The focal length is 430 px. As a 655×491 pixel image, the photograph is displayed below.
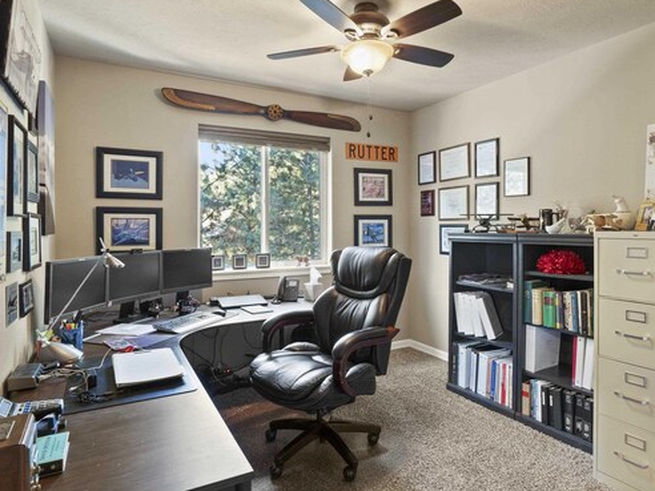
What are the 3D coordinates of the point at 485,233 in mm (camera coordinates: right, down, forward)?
(1133, -88, 2989)

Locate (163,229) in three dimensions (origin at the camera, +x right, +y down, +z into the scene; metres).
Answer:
(-1.25, -0.13, 3.32)

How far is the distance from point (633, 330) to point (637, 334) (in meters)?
0.02

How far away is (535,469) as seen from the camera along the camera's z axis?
221 centimetres

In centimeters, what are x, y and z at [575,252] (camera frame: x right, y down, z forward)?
(164, 4, 273)

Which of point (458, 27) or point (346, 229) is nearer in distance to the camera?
point (458, 27)

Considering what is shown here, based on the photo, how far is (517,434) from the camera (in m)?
2.58

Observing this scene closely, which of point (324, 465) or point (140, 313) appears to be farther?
point (140, 313)

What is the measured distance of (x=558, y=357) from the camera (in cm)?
281

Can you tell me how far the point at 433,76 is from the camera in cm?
327

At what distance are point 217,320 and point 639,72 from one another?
299 centimetres

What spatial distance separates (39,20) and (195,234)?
166 centimetres

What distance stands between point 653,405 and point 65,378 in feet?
8.22

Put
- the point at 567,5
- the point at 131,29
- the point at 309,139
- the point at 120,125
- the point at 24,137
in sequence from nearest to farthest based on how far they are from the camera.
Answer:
the point at 24,137
the point at 567,5
the point at 131,29
the point at 120,125
the point at 309,139

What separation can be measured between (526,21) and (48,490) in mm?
2875

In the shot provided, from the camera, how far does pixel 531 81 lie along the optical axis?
3.08m

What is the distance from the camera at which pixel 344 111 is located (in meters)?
4.02

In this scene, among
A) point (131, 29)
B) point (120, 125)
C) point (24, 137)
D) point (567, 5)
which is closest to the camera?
point (24, 137)

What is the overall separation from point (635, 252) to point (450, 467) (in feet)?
4.69

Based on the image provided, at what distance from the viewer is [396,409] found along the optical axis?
9.60 feet

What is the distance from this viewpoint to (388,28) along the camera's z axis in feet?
6.70

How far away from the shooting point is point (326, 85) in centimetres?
358

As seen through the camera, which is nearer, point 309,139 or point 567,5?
point 567,5
